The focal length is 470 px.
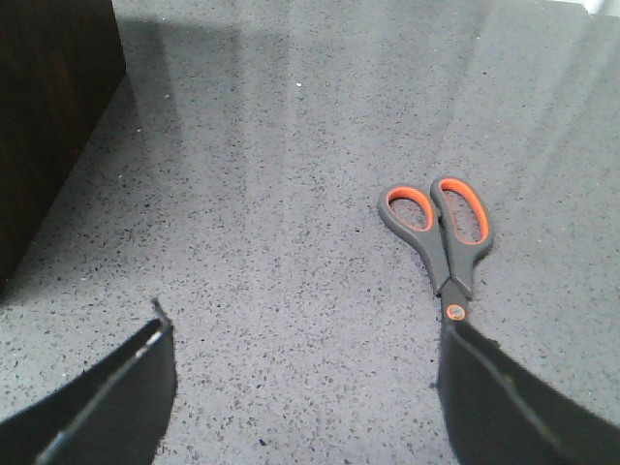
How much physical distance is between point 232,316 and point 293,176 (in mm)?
127

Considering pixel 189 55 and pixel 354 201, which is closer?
pixel 354 201

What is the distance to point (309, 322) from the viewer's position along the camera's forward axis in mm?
281

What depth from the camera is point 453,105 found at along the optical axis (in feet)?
1.451

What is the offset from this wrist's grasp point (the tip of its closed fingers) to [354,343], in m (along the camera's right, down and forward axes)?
(0.023, 0.038, 0.157)

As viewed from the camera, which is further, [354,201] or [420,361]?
[354,201]

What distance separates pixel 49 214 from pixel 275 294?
162 millimetres

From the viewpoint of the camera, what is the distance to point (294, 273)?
30.3cm

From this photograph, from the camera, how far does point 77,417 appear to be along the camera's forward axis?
0.073m

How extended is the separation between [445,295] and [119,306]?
195 mm

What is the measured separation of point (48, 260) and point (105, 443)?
25.2cm

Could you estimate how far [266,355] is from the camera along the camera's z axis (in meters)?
0.266

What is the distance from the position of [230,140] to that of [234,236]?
10.1cm

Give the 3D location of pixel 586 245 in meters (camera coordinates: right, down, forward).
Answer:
(0.193, 0.016, 0.338)

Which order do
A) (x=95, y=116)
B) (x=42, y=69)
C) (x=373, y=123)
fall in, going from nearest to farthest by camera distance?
(x=42, y=69) < (x=95, y=116) < (x=373, y=123)

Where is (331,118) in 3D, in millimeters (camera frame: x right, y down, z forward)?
(16, -91, 415)

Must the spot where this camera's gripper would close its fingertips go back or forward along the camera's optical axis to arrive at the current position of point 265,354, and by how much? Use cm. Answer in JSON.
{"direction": "forward", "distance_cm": 14.9}

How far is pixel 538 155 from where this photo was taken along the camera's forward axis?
40.1cm

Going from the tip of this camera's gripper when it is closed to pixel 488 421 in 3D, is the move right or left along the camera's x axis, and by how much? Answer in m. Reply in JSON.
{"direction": "right", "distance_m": 0.032}

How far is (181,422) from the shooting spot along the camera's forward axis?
0.784 feet

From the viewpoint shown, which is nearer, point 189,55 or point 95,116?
point 95,116

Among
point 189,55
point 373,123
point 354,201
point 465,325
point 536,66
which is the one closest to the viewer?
point 465,325

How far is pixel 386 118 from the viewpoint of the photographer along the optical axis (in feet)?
1.380

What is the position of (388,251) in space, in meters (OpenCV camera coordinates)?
(0.051, 0.020, 0.322)

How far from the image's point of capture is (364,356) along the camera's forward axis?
0.885ft

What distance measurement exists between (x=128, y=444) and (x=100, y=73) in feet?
1.179

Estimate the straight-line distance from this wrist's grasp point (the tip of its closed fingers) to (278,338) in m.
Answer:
0.161
